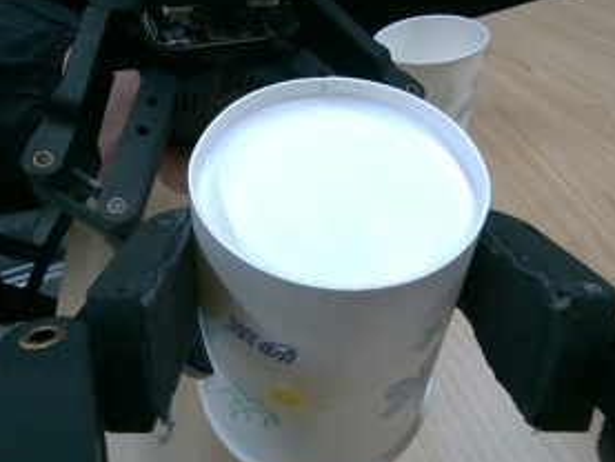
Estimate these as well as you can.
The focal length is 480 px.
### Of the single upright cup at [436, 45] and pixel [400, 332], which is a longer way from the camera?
The single upright cup at [436, 45]

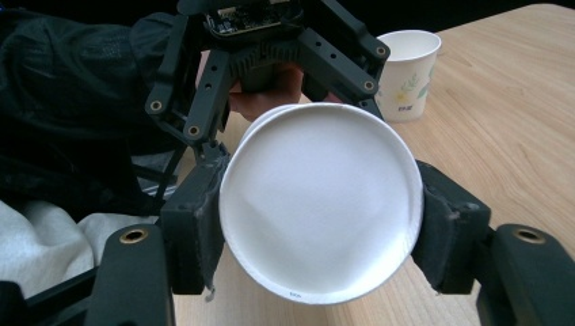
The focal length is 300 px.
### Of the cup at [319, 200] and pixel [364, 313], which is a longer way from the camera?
Pixel [364, 313]

